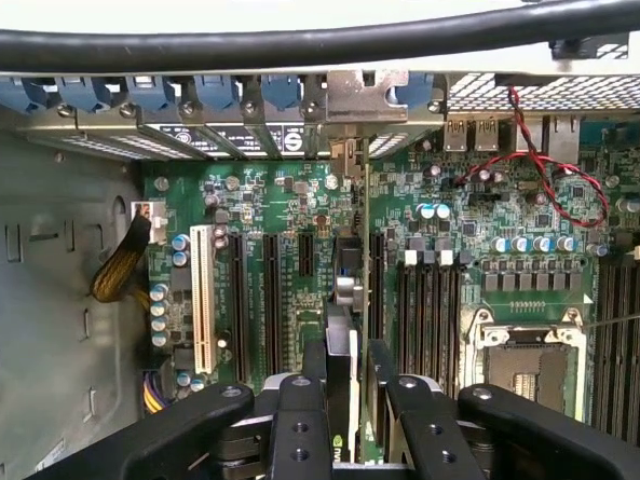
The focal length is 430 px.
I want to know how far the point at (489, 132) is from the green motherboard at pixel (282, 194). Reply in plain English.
It comes to 4.8 inches.
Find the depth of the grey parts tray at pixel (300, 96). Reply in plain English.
I can't see the grey parts tray here.
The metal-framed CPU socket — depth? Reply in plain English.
It's about 10.3 inches away.
